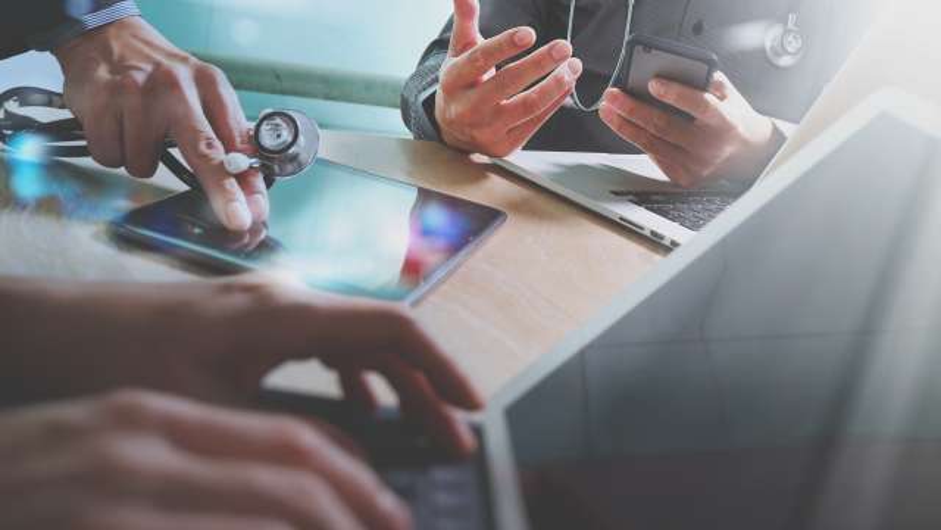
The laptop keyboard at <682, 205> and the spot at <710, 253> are twenty-nine centimetres apart.
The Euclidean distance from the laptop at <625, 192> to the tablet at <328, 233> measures twenty-seven centimetres.
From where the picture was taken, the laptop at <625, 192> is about eighty centimetres away.
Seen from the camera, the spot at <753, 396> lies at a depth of forty-nine centimetres.
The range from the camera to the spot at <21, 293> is forty-eight centimetres.
